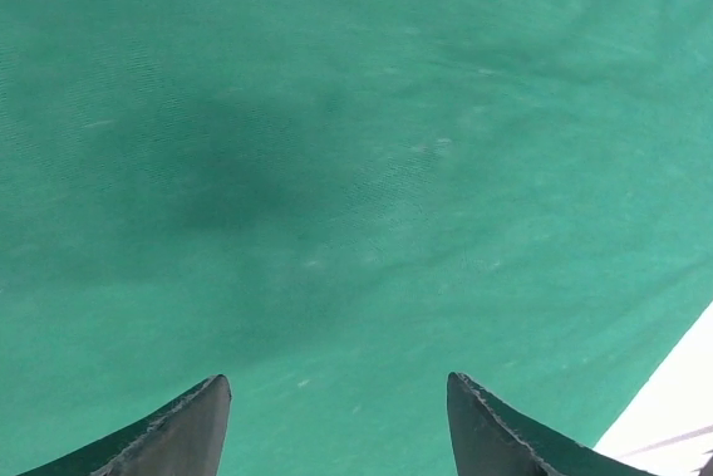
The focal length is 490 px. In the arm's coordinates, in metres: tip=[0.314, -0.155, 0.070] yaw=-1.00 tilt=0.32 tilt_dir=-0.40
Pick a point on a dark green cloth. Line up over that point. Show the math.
Dark green cloth: pixel (334, 181)
Going straight down, the gripper lands at: (305, 275)
Error right in the picture: about 0.013 m
Error up in the picture: about 0.038 m
Picture right, in the arm's axes = (cos(yaw), sin(yaw)) = (cos(-1.00), sin(-1.00)) = (0.540, -0.841)
Picture up, in the arm's axes = (-sin(yaw), cos(yaw)) = (0.841, 0.540)
Move = error right * picture right + error up * picture up = 0.013 * (0.540, -0.841) + 0.038 * (0.841, 0.540) = (0.039, 0.010) m
New position = tip + move = (0.314, -0.155) + (0.039, 0.010) = (0.353, -0.145) m
Distance to move = sqrt(0.039^2 + 0.010^2) = 0.040 m
Lined up already (within 0.02 m)? 0.040 >= 0.02, so no
